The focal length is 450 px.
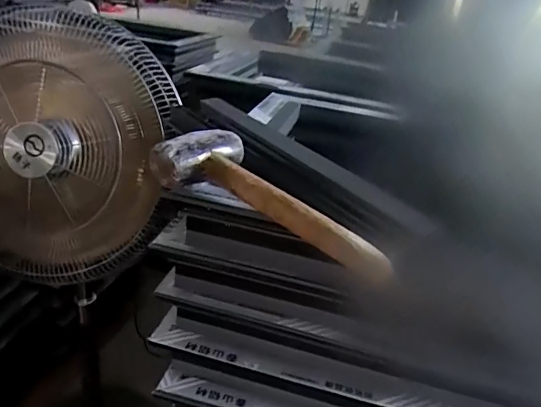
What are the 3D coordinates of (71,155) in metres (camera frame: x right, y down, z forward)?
(-0.400, -0.095, 0.910)

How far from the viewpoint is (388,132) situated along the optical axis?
110.7cm

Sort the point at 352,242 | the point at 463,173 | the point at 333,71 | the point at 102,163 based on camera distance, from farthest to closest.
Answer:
the point at 333,71
the point at 463,173
the point at 102,163
the point at 352,242

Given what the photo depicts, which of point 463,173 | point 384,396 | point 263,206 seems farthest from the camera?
point 463,173

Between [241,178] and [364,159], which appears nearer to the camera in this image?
[241,178]

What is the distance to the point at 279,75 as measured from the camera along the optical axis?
1.418m

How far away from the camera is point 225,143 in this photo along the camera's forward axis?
509mm

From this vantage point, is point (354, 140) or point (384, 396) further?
point (354, 140)

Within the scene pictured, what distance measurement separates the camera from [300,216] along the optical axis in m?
0.403

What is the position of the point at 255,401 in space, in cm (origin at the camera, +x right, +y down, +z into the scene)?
(-2.0, 27.3, 62.6)

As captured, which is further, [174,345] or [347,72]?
[347,72]

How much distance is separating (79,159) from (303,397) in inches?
25.10

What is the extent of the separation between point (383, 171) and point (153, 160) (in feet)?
2.685

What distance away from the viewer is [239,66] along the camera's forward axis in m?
1.270

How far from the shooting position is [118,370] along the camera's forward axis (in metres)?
1.542

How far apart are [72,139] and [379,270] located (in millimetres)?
707

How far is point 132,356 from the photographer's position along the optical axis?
155.6 centimetres

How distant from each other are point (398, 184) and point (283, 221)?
2.858ft

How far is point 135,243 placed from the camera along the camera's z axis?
2.898 feet

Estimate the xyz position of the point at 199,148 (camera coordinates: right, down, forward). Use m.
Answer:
(-0.075, -0.058, 0.477)

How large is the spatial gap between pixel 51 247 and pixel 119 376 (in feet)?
2.539

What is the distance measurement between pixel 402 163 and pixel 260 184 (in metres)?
0.831

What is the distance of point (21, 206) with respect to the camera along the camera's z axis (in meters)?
1.066
